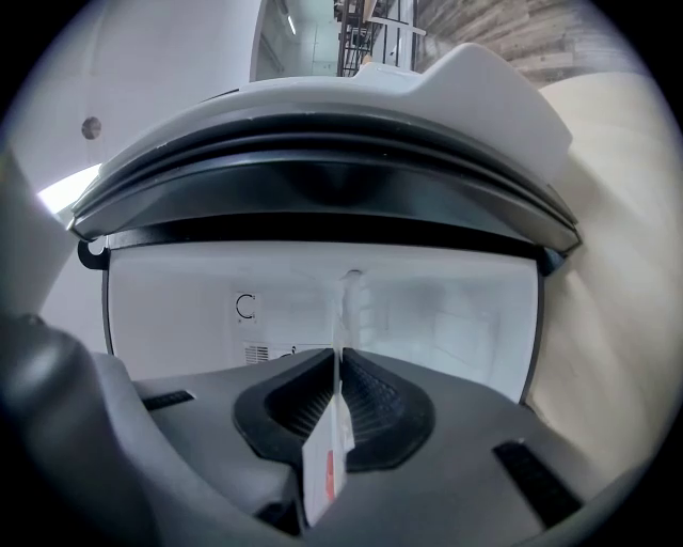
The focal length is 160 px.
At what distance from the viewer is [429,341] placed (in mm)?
257

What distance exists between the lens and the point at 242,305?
0.27 m

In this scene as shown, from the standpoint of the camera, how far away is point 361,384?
0.08m

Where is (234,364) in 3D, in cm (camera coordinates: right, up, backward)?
(-21.3, -18.4, -25.9)

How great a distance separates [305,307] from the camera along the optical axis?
0.28 m

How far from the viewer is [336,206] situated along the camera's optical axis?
2.42 inches

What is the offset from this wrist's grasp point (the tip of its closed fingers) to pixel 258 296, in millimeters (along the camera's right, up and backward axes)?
(-145, 8, -169)

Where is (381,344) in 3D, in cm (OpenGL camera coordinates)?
(7.6, -13.8, -28.7)

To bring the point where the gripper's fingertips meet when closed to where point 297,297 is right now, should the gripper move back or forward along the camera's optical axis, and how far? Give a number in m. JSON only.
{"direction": "forward", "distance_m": 0.174}

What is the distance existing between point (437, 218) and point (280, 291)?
268 millimetres

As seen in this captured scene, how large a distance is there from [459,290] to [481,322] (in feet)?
0.17

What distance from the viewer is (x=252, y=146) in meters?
0.04

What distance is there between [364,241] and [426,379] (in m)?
0.08

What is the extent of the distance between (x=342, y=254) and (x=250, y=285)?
0.830 ft

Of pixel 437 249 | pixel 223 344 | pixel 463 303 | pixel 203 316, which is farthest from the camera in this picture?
pixel 223 344

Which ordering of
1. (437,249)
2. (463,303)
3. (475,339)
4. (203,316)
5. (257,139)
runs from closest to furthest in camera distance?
1. (257,139)
2. (437,249)
3. (475,339)
4. (463,303)
5. (203,316)

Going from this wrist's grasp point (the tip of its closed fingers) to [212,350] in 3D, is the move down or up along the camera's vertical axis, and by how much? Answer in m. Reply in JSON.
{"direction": "down", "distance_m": 0.083}

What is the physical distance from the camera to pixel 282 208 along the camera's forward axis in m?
0.06

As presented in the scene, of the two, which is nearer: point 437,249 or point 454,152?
point 454,152

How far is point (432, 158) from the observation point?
0.04 meters

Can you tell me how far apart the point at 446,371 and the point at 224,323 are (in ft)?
1.29

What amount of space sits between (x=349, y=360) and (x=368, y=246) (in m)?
0.07

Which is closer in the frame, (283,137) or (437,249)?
(283,137)

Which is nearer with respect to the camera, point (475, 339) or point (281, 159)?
point (281, 159)

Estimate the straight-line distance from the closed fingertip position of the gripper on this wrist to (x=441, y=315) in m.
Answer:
0.21

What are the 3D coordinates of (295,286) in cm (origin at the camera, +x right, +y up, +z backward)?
(-8.2, -2.6, -27.8)

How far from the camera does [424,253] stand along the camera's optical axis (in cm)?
8.9
